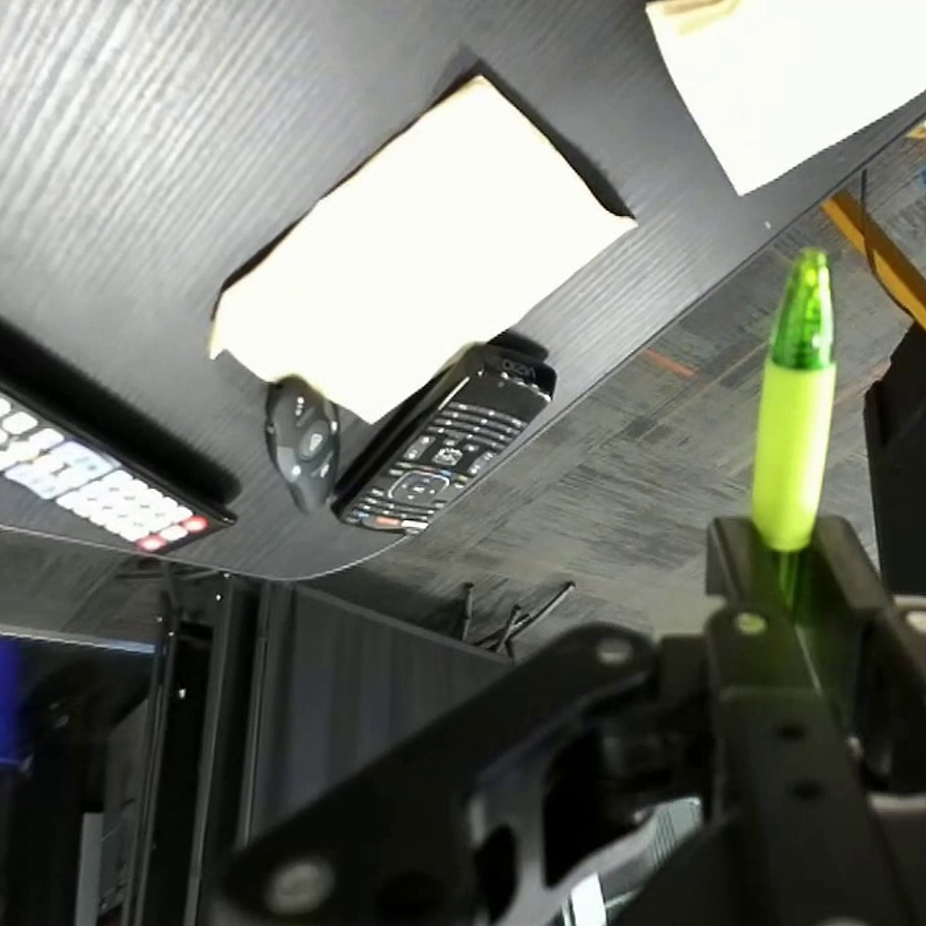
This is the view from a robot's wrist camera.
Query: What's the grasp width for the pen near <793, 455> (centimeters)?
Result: Around 1.1cm
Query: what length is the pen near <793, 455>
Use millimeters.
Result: Around 49mm
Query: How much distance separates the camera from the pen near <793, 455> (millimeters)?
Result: Around 153mm
